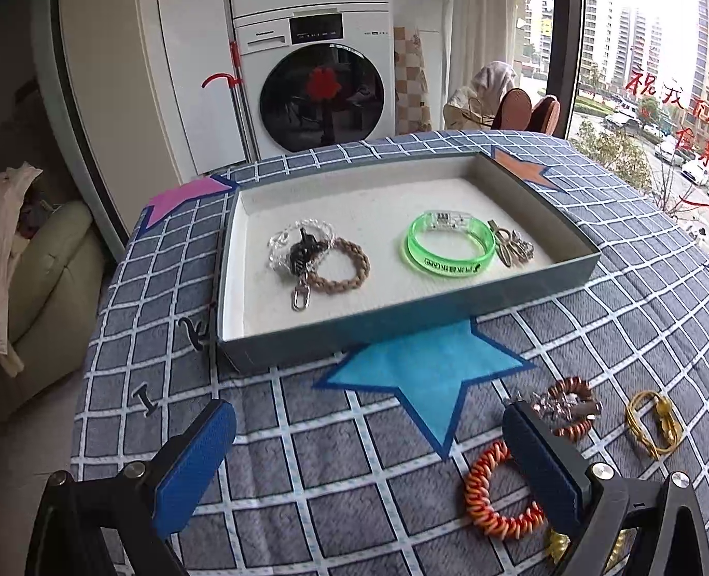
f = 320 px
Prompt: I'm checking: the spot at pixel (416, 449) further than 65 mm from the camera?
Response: Yep.

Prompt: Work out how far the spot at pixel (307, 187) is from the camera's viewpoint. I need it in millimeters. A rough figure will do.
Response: Roughly 339 mm.

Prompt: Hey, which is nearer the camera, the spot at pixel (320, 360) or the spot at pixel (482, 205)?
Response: The spot at pixel (320, 360) sits closer.

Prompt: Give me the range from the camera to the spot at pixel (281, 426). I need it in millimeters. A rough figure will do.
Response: Around 170 mm.

